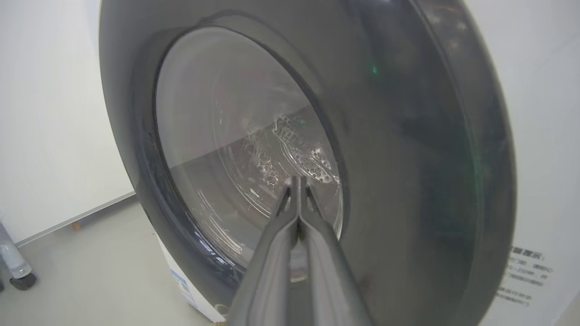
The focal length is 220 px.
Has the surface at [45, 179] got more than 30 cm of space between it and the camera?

yes

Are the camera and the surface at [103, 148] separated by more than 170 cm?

no

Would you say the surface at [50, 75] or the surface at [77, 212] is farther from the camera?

the surface at [77, 212]

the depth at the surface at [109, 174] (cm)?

about 81.0 cm

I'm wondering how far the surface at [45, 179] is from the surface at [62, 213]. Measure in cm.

about 13.8 cm

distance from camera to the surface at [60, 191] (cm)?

about 74.0 cm

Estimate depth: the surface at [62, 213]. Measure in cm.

about 77.3 cm

